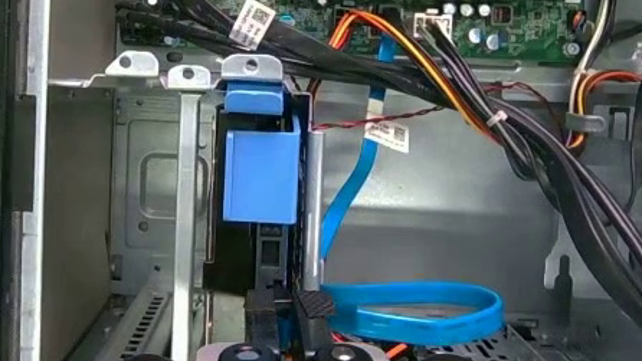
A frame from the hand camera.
The span of the blue block at (262, 160) from edge to edge is 2.1 cm.
